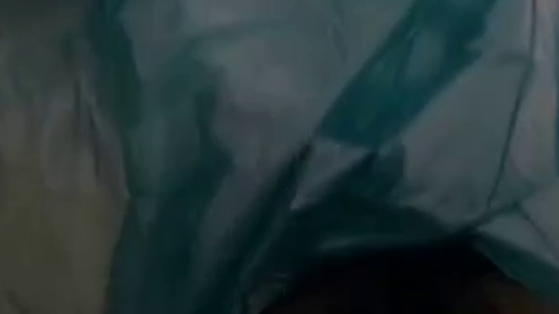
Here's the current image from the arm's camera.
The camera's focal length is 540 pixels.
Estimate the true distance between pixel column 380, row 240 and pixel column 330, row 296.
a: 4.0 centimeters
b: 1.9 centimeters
b
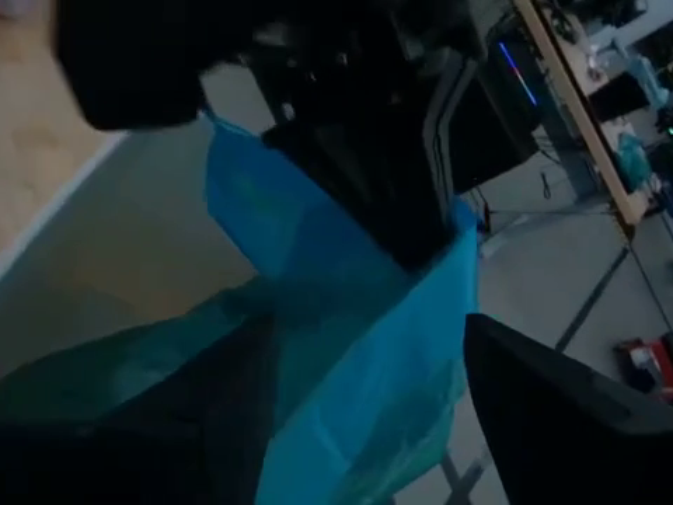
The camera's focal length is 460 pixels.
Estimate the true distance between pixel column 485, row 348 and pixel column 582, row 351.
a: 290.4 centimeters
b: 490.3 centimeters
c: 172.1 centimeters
a
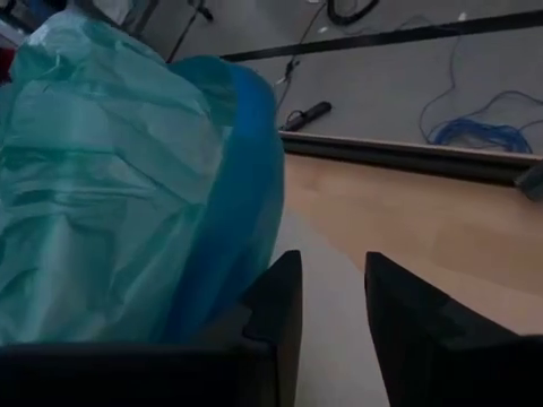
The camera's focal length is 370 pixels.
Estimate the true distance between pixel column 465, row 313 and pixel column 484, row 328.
0.6 centimeters.
